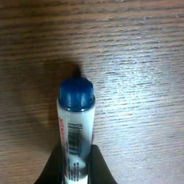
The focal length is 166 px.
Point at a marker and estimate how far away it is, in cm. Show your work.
Pixel: (75, 125)
Endpoints: (60, 130), (92, 130)
Span in pixels = 92 − 60 = 32 px
Physical span ≈ 1.4 cm
Distance = focal length × physical span ÷ span in pixels = 166 × 1.4 ÷ 32 = 7.3 cm
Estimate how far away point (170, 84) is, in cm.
8.0
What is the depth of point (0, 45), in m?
0.06
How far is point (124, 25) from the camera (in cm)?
6.2
